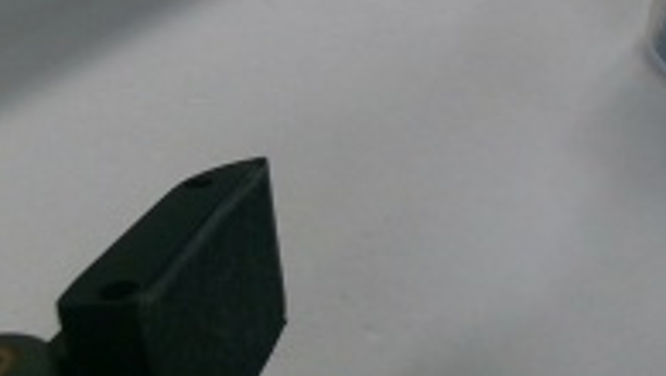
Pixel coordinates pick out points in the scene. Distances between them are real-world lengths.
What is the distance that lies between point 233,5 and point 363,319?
0.10 m

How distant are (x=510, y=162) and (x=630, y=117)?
0.105 ft

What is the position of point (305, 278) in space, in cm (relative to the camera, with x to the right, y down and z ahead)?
(-0.5, 1.9, 16.0)

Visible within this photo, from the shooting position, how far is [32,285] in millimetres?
169

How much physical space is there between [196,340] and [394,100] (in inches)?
4.32

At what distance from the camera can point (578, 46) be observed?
0.601 ft

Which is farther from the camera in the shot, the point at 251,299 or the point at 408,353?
the point at 408,353

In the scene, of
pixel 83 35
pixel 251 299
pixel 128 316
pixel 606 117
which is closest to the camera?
pixel 128 316

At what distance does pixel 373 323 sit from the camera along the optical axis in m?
0.15

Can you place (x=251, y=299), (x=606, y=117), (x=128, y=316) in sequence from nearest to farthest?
(x=128, y=316) → (x=251, y=299) → (x=606, y=117)

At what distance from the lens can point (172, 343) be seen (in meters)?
0.08

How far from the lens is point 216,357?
3.46 inches

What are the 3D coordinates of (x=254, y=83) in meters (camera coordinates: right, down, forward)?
(-0.018, -0.025, 0.191)

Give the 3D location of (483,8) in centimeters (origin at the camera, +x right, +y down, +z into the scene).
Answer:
(4.0, -4.7, 19.4)

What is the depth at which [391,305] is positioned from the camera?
0.15 metres

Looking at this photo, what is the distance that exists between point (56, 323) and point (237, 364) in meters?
0.08

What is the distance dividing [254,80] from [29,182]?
0.06m

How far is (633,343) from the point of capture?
0.463 feet

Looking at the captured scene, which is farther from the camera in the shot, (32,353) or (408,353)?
(408,353)

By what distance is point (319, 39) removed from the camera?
19.6cm

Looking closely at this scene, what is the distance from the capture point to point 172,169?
180 millimetres

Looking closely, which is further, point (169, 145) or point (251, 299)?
point (169, 145)
